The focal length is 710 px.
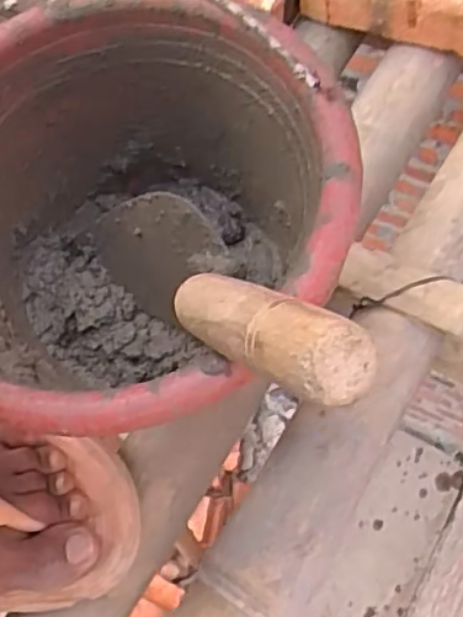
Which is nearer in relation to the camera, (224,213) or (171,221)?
(171,221)

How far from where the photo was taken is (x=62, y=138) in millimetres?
453

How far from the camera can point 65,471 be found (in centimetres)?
41.6

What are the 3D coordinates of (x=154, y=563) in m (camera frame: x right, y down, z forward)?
(-0.047, 0.154, 0.433)

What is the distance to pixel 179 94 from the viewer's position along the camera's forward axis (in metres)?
0.435

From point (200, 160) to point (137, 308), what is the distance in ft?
0.363

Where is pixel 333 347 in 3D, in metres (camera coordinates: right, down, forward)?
(0.030, 0.012, 0.214)

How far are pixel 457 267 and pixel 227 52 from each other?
21.6 centimetres

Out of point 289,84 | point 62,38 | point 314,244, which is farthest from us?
point 62,38

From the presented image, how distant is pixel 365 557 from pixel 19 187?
7.230ft

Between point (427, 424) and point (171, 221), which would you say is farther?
point (427, 424)

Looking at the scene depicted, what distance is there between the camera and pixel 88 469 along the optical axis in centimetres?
41.8

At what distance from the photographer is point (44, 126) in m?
0.439

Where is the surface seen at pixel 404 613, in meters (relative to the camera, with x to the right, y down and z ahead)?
(0.521, 0.924, 2.210)

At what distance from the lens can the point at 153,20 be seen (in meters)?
0.402

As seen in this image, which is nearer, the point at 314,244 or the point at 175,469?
the point at 314,244

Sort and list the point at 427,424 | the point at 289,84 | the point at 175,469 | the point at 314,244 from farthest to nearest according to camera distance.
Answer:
1. the point at 427,424
2. the point at 175,469
3. the point at 289,84
4. the point at 314,244

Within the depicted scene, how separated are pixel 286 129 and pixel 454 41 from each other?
0.808 ft

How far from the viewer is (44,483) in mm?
408

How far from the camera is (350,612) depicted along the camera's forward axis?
7.447 ft

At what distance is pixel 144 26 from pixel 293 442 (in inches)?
10.45

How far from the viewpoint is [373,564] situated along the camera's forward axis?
2.358 metres

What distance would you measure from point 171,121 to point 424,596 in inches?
83.52
